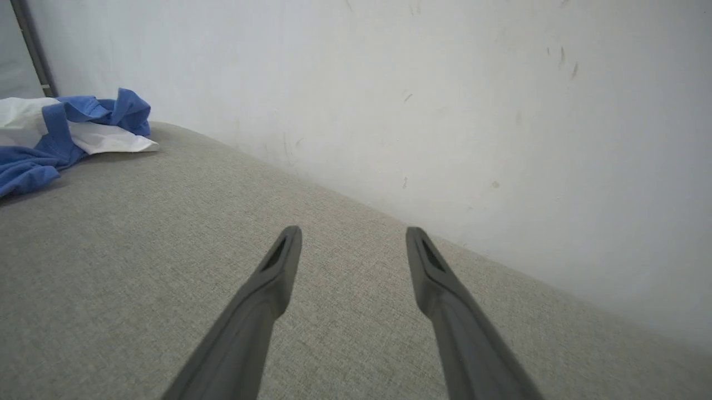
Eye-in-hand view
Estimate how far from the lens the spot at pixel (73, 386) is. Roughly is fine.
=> 5 in.
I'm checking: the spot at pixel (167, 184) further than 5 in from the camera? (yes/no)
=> Yes.
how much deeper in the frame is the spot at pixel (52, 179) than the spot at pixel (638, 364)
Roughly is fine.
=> 3 in.
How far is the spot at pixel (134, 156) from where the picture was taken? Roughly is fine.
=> 14 in.
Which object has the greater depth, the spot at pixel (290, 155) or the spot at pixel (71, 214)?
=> The spot at pixel (290, 155).
